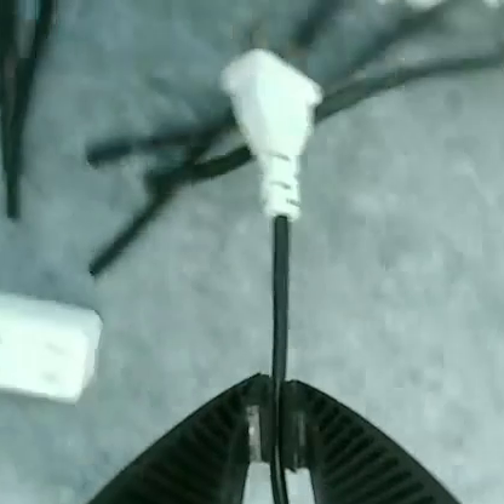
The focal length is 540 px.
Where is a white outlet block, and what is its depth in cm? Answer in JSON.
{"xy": [16, 343], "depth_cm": 19.2}
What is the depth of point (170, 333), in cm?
20.7
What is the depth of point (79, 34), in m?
0.162
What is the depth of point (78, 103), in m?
0.171
